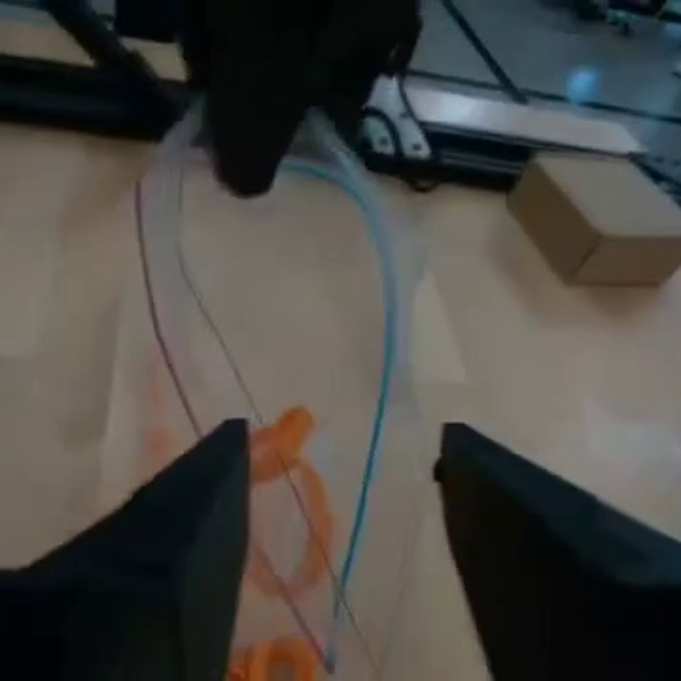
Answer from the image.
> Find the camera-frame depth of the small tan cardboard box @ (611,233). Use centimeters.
about 45cm
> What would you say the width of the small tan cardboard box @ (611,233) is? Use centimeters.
about 14cm
